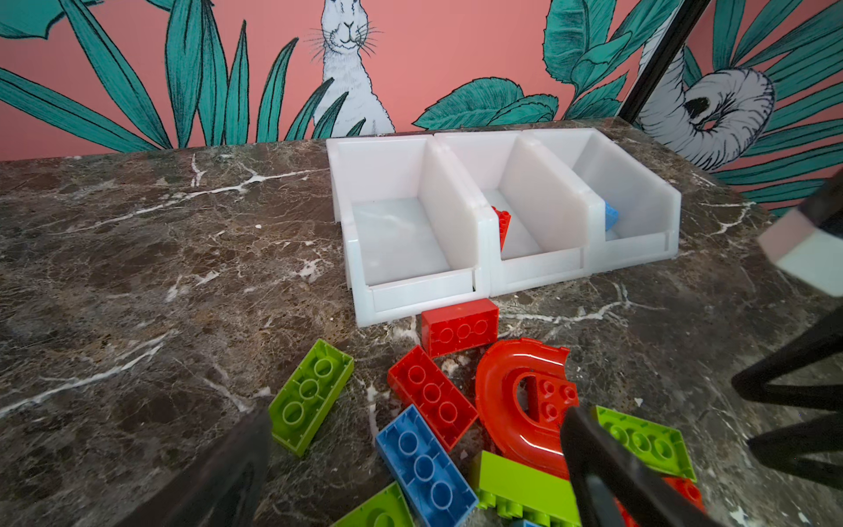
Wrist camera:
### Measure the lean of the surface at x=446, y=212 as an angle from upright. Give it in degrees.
about 0 deg

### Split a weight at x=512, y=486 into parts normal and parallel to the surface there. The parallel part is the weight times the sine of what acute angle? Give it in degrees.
about 2 deg

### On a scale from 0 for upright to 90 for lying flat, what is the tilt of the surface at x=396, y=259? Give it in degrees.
about 89 deg

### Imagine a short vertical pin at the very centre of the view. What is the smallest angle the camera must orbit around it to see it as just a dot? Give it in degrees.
about 42 deg

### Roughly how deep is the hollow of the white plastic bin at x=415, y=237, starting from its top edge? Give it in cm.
about 7.7 centimetres

